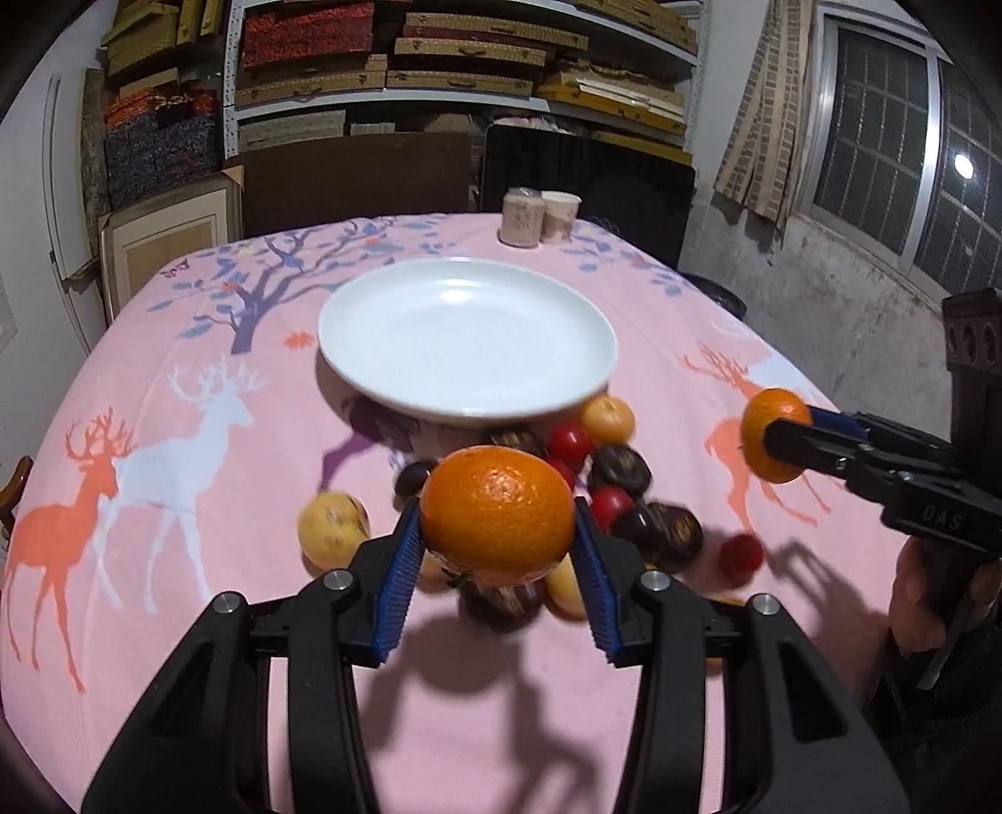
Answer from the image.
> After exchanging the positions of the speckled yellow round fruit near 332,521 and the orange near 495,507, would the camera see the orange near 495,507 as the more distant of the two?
Yes
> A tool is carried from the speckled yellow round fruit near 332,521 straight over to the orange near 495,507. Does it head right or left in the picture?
Right
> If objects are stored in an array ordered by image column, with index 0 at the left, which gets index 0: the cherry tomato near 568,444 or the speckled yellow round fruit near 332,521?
The speckled yellow round fruit
